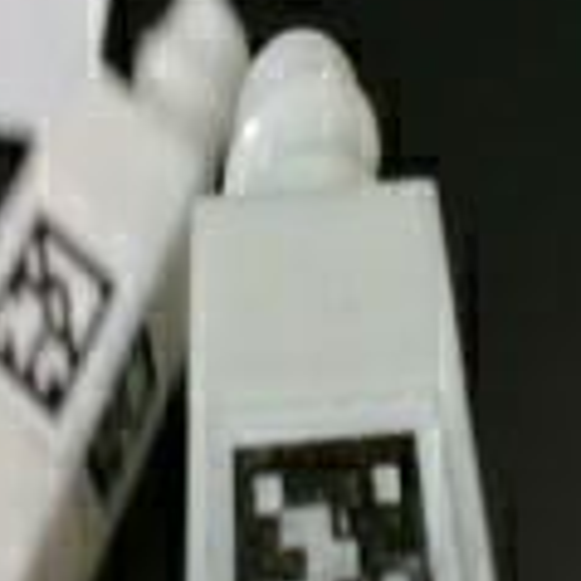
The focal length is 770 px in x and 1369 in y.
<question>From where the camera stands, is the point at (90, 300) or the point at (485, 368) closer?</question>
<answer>the point at (90, 300)</answer>
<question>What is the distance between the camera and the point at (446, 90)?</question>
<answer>19.1 centimetres</answer>
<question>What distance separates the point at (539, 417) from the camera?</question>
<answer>16.8 centimetres</answer>
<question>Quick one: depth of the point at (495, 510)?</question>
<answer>16.2 centimetres</answer>
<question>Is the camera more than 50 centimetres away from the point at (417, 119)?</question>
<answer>nope</answer>
